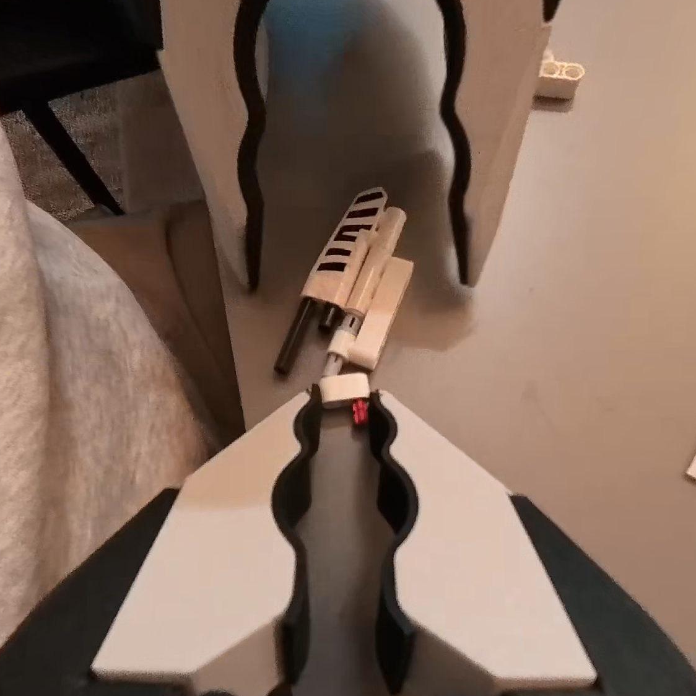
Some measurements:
Depth of the surface at (206, 402) from the viewer?
229 mm
How far is the surface at (537, 149) from the surface at (298, 433)?
146 mm
how far between the surface at (156, 301) and the surface at (206, 402)
70 mm
The surface at (537, 149) and the surface at (70, 165): which is further from the camera?
The surface at (70, 165)
the depth at the surface at (145, 672)?
57 mm
what depth is the surface at (332, 585) at
133 mm
the surface at (156, 301) vs the surface at (298, 433), which is further away
The surface at (156, 301)
